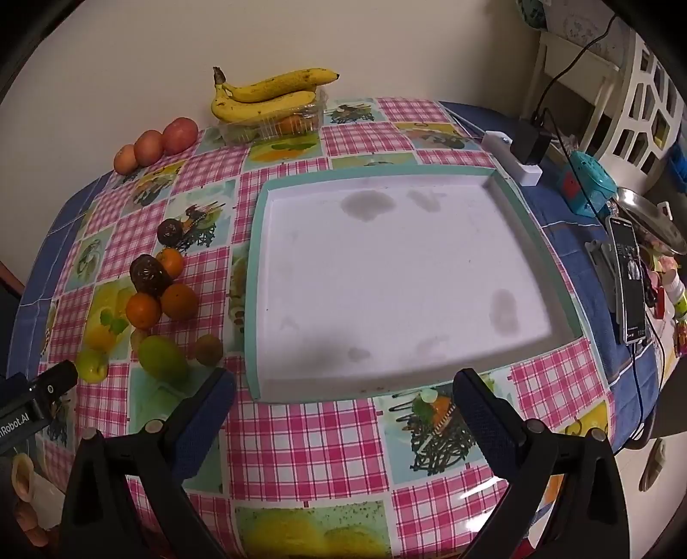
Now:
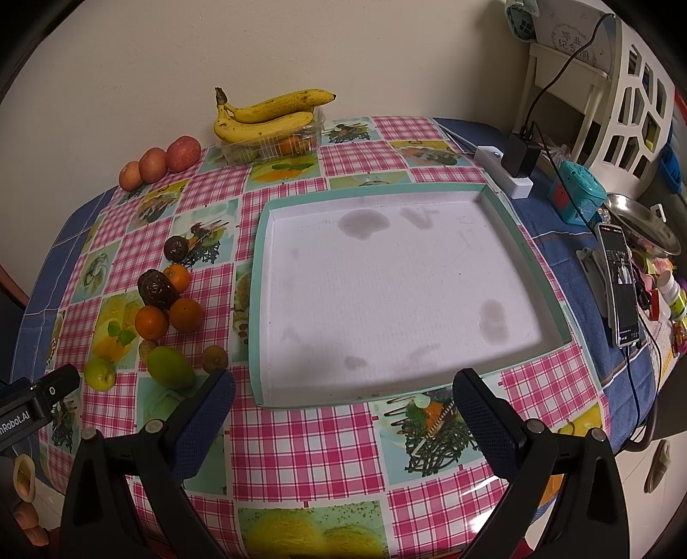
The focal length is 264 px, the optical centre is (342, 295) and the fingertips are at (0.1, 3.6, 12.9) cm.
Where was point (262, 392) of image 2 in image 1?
[259, 385]
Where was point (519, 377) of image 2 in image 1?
[528, 371]
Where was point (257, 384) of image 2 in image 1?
[254, 376]
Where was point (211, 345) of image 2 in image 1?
[205, 334]
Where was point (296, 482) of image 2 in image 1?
[296, 480]
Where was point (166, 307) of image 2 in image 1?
[158, 293]
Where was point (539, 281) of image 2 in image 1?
[550, 272]
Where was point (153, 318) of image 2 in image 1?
[144, 306]
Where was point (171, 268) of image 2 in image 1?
[164, 252]
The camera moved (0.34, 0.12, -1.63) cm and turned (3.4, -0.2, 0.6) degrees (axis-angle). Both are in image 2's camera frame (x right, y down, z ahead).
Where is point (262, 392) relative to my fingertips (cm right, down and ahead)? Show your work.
Same point in image 1: (259, 385)
Lens distortion: too large to triangulate
Estimated depth ≈ 18.7 cm
Right of the camera ≈ -6.1 cm
Down from the camera ≈ 7.5 cm
Offset = (right, down, depth) - fingertips = (-6.1, 7.5, 18.7) - (0.1, 3.6, 12.9) = (-6.2, 3.9, 5.8) cm
If I closed now, would that point be between the fingertips? no
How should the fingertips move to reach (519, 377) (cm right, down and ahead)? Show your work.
Same point in image 1: (528, 371)
Lens distortion: too large to triangulate
Estimated depth ≈ 19.7 cm
Right of the camera ≈ 16.5 cm
Down from the camera ≈ 7.6 cm
Offset = (right, down, depth) - fingertips = (16.5, 7.6, 19.7) - (0.1, 3.6, 12.9) = (16.4, 4.0, 6.8) cm
If I closed now, would that point be between the fingertips? no
